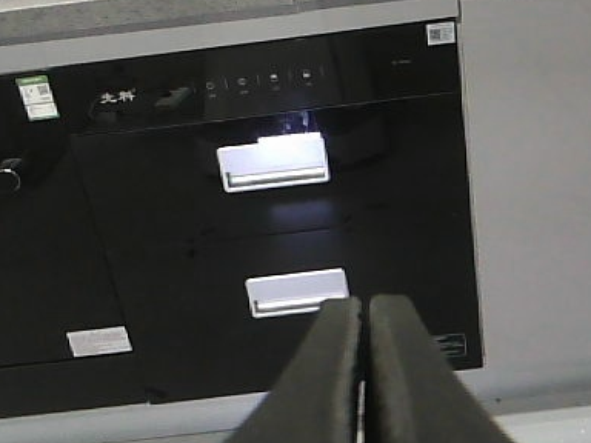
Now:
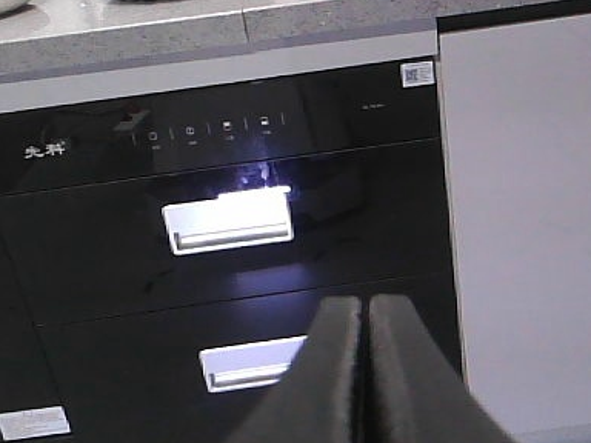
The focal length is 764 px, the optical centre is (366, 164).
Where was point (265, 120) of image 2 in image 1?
[307, 73]
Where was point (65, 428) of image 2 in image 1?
[127, 346]
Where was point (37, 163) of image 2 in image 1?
[109, 108]
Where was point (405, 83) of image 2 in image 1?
[429, 42]
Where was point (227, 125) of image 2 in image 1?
[273, 77]
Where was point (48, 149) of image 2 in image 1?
[120, 96]
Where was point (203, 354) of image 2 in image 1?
[249, 282]
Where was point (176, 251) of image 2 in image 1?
[227, 189]
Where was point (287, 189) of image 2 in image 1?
[321, 135]
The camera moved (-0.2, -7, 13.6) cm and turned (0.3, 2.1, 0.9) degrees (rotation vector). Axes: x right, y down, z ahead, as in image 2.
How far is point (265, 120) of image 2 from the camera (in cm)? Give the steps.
In image 1: (307, 73)
Lens distortion: small
With the camera's turn undone = (307, 73) rotated by (-0.3, -2.1, -0.9) degrees = (277, 78)
Disparity in y = 78 - 120 = -42 px
Pixels from centre = 78 - 164 = -86 px
Depth = (focal length * move down - pixels from centre * move ahead) / disparity = (764 * (-7) - (-86) * 13.6) / (-42) = (-5348 - (-1169.6)) / (-42) = -4178.4 / (-42) = 99.5 cm
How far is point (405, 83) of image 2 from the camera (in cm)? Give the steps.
In image 1: (429, 42)
Lens distortion: small
With the camera's turn undone = (429, 42) rotated by (-0.3, -2.1, -0.9) degrees = (399, 46)
Disparity in y = 46 - 83 = -37 px
Pixels from centre = 46 - 164 = -118 px
Depth = (focal length * move down - pixels from centre * move ahead) / disparity = (764 * (-7) - (-118) * 13.6) / (-37) = (-5348 - (-1604.8)) / (-37) = -3743.2 / (-37) = 101.2 cm
